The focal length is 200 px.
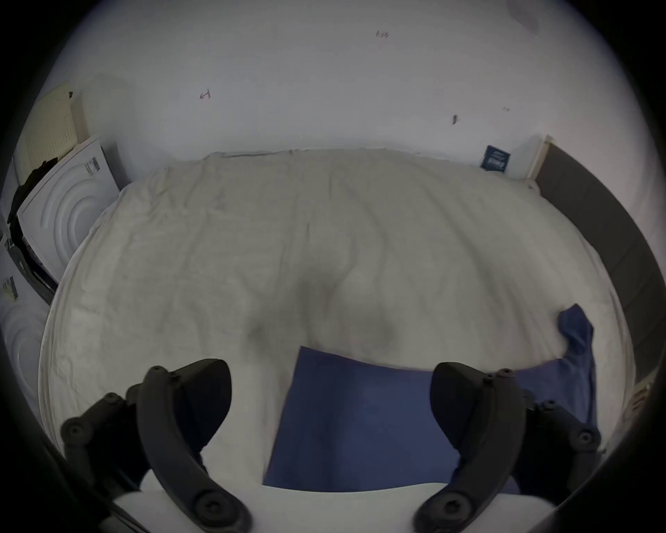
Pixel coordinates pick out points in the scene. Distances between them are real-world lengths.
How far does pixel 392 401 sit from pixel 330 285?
146 mm

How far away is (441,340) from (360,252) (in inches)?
6.10

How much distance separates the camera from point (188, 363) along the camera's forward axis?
0.163 m

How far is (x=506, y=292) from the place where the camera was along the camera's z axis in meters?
0.234

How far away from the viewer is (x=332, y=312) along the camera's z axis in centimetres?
21.4

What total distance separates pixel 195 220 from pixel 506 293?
0.564m

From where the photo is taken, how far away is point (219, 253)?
26.6 cm

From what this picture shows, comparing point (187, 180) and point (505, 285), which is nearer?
point (505, 285)

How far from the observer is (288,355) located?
0.182 meters

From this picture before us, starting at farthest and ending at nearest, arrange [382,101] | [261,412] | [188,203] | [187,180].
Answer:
[382,101]
[187,180]
[188,203]
[261,412]

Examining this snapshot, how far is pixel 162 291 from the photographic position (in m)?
0.217

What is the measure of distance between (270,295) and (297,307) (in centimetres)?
3.8

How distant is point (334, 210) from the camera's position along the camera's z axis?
340 mm

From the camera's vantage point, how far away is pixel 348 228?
0.308 m

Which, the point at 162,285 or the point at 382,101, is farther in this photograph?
the point at 382,101

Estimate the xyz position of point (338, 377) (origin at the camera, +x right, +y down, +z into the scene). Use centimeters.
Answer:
(0.5, 10.3, 16.9)

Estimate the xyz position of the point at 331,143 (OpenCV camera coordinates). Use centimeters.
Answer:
(-0.6, -47.2, 65.7)

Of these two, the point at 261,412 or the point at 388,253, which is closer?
the point at 261,412

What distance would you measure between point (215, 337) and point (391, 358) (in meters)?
0.191

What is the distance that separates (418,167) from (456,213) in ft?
0.819

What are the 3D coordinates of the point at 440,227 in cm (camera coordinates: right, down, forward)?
(19.5, -7.3, 32.3)

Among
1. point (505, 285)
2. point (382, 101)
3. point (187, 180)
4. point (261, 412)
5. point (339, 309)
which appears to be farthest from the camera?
point (382, 101)

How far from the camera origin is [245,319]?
0.204 m
